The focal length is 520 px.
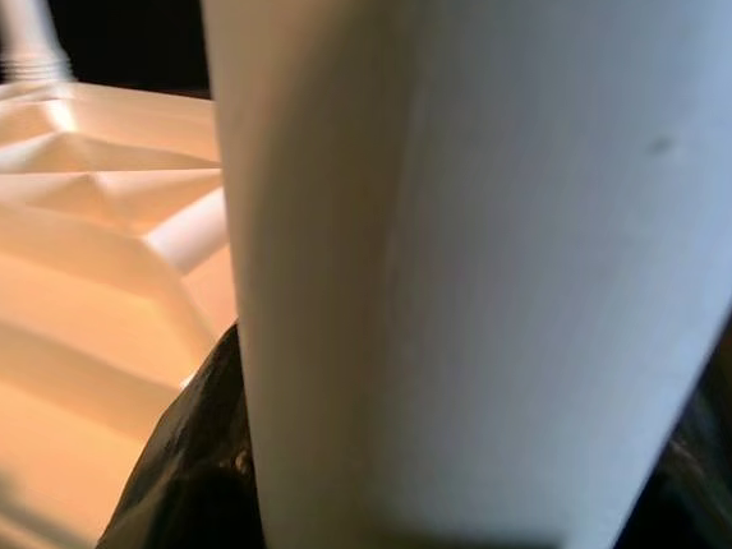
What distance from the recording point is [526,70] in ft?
0.127

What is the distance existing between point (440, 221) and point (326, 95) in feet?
0.047

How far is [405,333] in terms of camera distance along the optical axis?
50 mm

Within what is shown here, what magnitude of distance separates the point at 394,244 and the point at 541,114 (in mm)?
16

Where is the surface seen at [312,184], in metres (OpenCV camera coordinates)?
(-0.005, -0.008, 0.046)

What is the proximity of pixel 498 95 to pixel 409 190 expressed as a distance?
0.41 inches

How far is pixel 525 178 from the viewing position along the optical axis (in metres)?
0.042

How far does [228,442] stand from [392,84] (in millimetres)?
44

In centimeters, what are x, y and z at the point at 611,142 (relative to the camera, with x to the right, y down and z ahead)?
(2.0, -1.1, 4.1)

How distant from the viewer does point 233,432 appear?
0.062 metres

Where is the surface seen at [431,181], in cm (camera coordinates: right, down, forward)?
(0.5, -0.8, 4.3)

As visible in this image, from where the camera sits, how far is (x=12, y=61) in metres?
0.430

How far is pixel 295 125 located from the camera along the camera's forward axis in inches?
1.78

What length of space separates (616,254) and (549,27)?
0.067 ft

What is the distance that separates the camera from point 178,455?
0.060 metres

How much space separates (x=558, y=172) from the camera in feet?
0.138

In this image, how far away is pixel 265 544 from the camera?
0.063 meters
